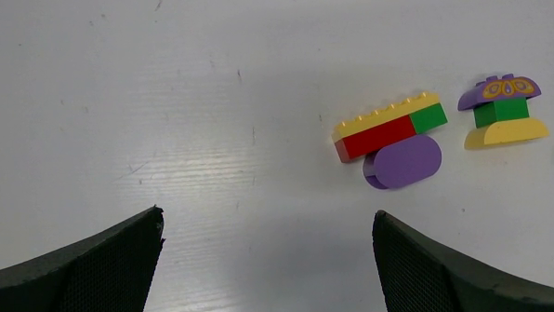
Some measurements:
Is the fingertip distance to the yellow lego brick seen at [509, 131] shorter than 680mm? Reply YES or NO.

YES

How much lateral travel brings the tool tip in line with the green brick seen at [428, 117] in millimetres?

135 right

Is the gripper more to the left than the green plastic block seen at [491, 113] is? Reply YES or NO.

YES

How far is the green plastic block seen at [491, 113] in front of your fingers, counting only the direction they point in millimetres?

173

The green brick seen at [428, 117] is how far from the camera in millimetres?

320

